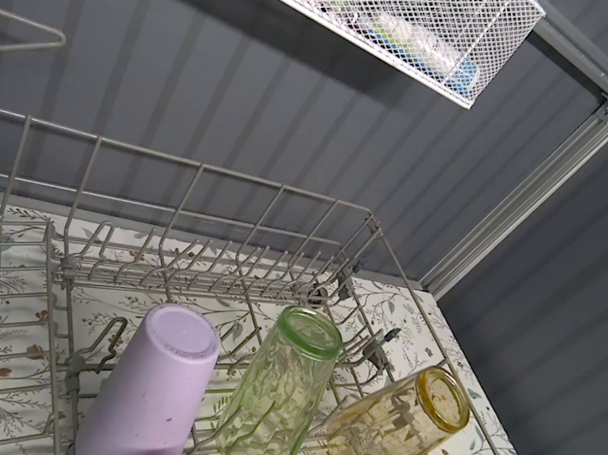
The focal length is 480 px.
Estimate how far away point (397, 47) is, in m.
0.439
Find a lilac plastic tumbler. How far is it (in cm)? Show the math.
Location: (133, 432)
Endpoints: (107, 378), (192, 424)
Size in the image = √((192 − 107)² + (424 − 378)²) = 97 px
True size ≈ 7.1 cm
Depth = focal length × true size / size in the image = 480 × 7.1 / 97 = 35.1 cm
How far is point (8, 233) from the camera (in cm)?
52.7
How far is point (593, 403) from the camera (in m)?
0.738
